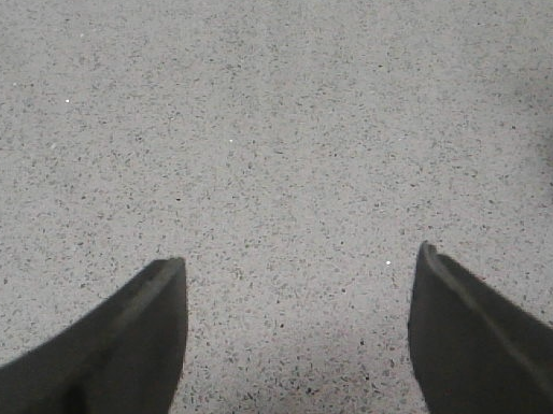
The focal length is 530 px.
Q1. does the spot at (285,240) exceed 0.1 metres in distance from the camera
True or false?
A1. true

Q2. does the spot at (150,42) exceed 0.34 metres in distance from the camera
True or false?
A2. true

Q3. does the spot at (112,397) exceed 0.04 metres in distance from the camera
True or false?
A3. true

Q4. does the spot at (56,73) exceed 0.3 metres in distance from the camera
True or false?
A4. true

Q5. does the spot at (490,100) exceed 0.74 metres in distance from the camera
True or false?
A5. false

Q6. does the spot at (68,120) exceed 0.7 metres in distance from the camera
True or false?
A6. false

